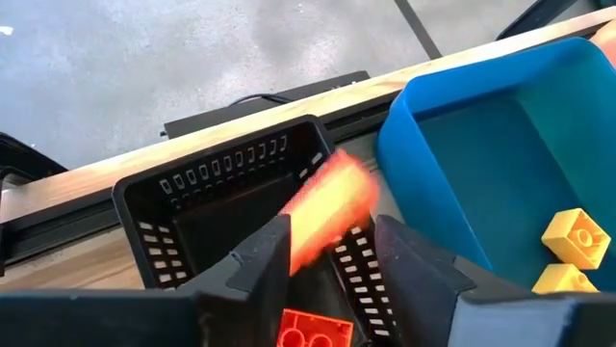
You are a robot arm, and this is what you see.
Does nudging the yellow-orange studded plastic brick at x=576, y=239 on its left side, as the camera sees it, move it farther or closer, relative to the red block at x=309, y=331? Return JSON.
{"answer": "farther"}
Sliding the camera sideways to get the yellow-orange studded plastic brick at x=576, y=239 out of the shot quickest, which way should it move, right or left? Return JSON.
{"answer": "left"}
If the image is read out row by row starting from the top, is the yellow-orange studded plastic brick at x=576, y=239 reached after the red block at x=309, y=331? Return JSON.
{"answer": "no"}
